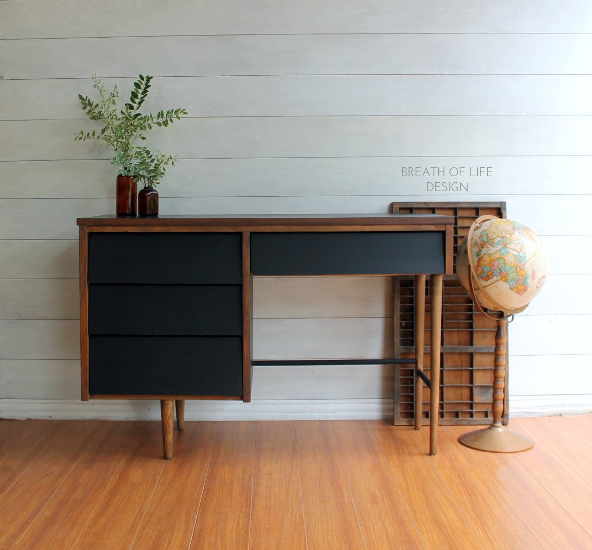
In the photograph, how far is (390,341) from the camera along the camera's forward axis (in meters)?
2.64

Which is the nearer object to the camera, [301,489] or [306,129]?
[301,489]

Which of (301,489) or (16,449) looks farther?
(16,449)

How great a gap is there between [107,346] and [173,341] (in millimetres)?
240

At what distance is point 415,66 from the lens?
2.54m

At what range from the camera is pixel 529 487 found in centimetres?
197

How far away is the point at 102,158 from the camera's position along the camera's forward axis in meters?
2.56

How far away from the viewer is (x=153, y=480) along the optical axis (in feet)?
6.68

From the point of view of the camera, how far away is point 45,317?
104 inches

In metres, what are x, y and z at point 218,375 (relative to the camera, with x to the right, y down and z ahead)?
(-0.28, 0.37, 2.10)

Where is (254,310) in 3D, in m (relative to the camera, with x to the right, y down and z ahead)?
(-0.19, 0.16, 2.62)

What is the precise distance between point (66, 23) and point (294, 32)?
100cm

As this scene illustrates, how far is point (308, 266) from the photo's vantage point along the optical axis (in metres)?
2.07

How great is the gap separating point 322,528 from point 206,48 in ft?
6.50

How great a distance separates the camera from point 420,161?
2582mm

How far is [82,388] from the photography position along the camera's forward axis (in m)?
2.11

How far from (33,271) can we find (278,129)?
50.7 inches

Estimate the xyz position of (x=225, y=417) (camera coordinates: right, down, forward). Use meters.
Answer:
(-0.32, 0.66, 2.64)

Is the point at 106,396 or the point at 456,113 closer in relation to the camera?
the point at 106,396

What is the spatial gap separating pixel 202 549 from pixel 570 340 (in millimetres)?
1930

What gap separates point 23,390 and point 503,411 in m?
2.19
